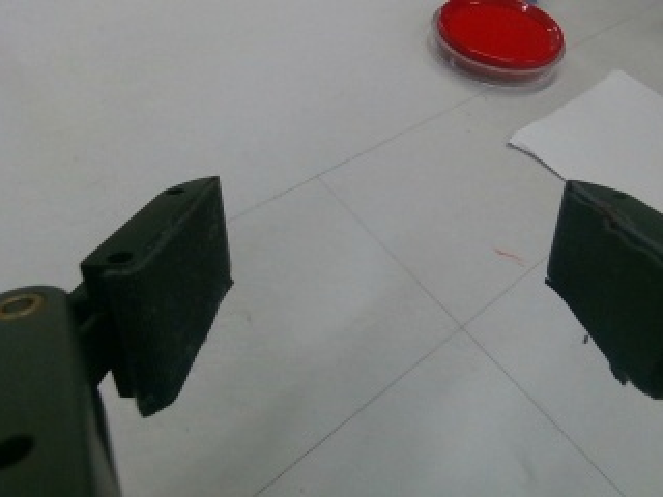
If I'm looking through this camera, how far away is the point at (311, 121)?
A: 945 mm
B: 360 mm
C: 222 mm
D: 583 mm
C: 222 mm
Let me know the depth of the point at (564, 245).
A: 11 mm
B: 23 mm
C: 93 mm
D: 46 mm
C: 93 mm
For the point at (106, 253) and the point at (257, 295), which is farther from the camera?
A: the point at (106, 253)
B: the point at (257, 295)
B: the point at (257, 295)
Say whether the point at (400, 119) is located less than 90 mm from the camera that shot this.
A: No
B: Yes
A: No
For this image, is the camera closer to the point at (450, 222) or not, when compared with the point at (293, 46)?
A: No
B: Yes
B: Yes
